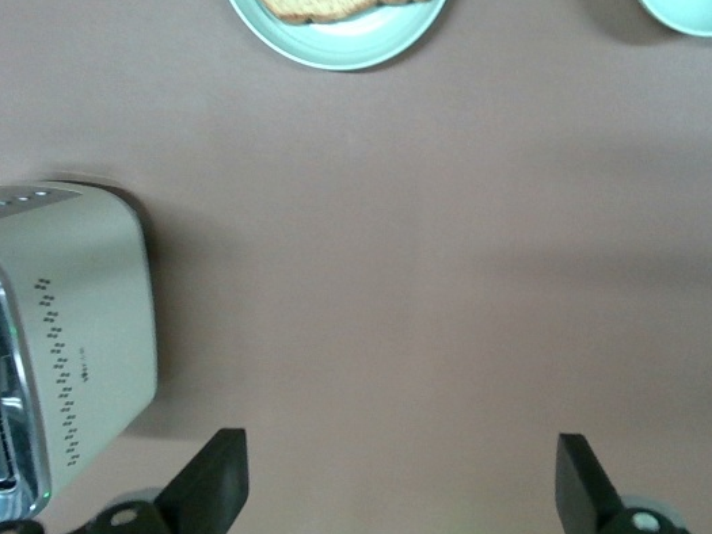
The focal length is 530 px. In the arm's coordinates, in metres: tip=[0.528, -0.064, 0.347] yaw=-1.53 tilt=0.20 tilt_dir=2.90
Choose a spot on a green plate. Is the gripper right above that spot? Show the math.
Green plate: pixel (374, 34)
Spot straight below the gripper: (445, 225)
Offset right in the image ≈ -0.059 m
Offset up in the image ≈ 0.170 m
Image right, in the arm's axes = (cos(yaw), sin(yaw)) = (cos(-1.53), sin(-1.53)) = (0.041, -0.999)
Image up, in the arm's axes = (-sin(yaw), cos(yaw)) = (0.999, 0.041)
Move = offset right × image right + offset up × image up = -0.059 × (0.041, -0.999) + 0.170 × (0.999, 0.041) = (0.167, 0.066) m
Goal = tip + move = (0.528, -0.064) + (0.167, 0.066) = (0.695, 0.002) m
Length of the move = √(0.167² + 0.066²) = 0.180 m
Lined up (within 0.02 m)? 0.180 ≥ 0.02, so no
